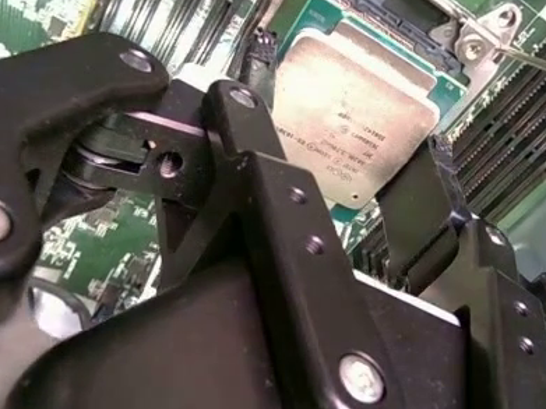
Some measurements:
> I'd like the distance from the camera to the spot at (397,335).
3.4 in.
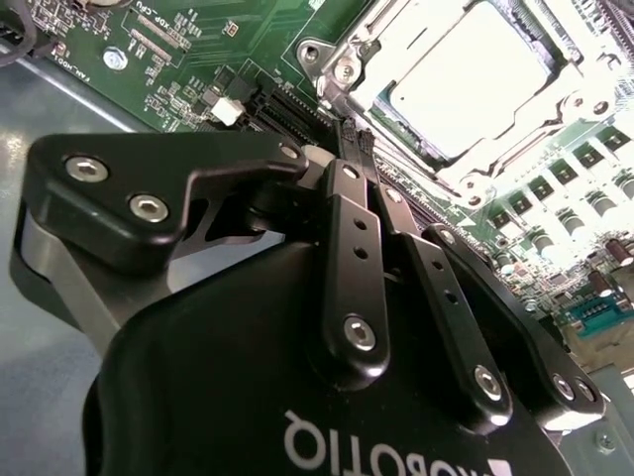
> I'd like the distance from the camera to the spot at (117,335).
2.5 in.
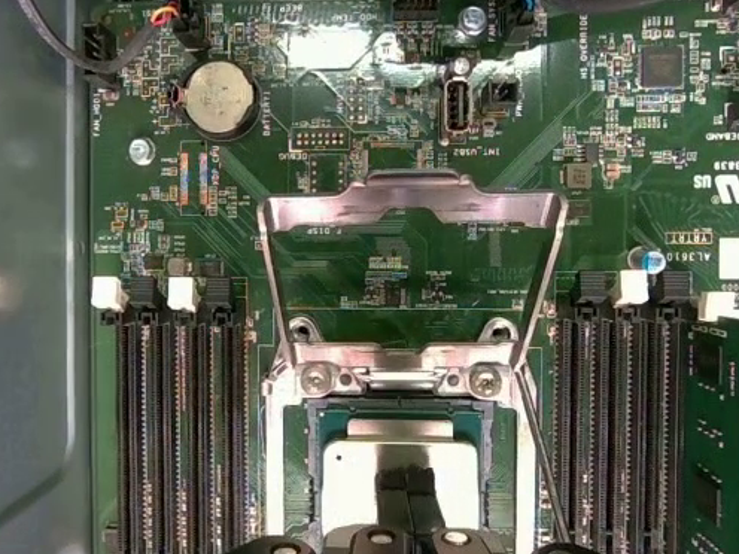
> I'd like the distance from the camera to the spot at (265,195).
6.6 in.
